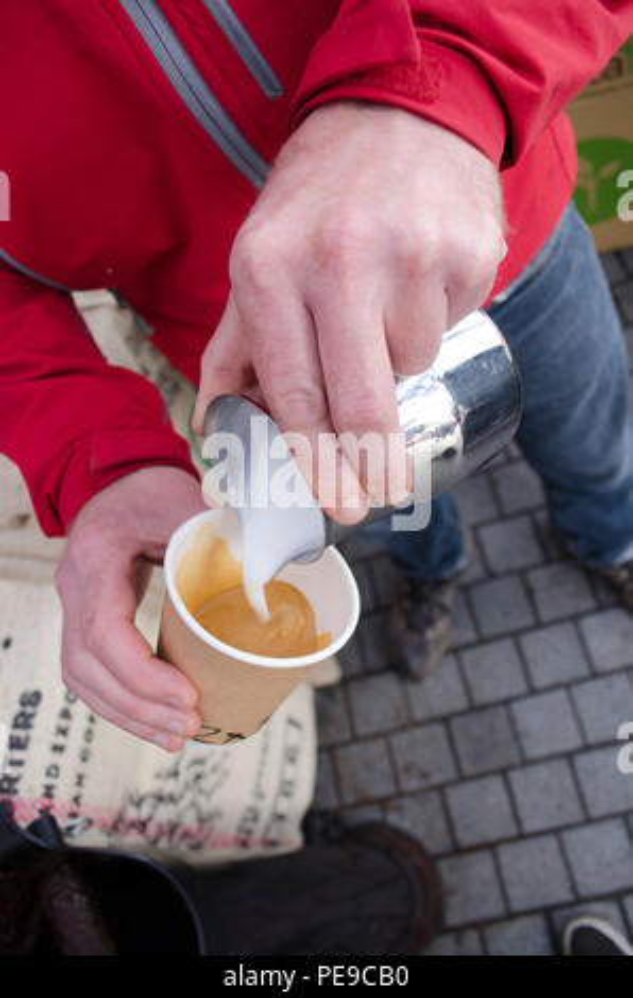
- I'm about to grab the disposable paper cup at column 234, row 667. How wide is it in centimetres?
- A grasp on the disposable paper cup at column 234, row 667 requires a jaw opening of about 8.0 centimeters.
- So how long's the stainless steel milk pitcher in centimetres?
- The object referred to as the stainless steel milk pitcher is roughly 10.6 centimeters long.
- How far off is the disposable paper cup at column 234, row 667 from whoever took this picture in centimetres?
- From where the picture was taken, the disposable paper cup at column 234, row 667 is about 42.5 centimeters away.
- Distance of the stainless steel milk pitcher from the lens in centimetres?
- The picture puts the stainless steel milk pitcher at a depth of 42.6 centimeters.
